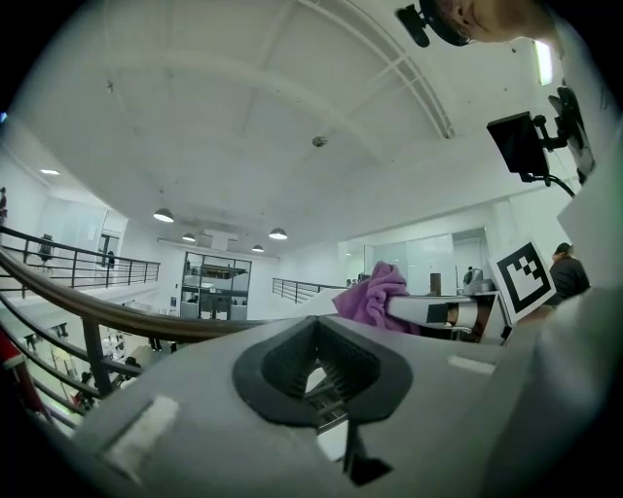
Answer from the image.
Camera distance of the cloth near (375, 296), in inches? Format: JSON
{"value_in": 6.5}

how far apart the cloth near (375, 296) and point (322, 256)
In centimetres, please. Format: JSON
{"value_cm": 455.2}

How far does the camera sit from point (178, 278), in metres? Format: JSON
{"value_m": 5.574}

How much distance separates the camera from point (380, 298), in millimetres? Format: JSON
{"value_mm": 160}

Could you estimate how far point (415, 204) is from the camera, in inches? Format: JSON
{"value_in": 82.4}

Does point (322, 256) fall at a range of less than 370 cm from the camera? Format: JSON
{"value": false}

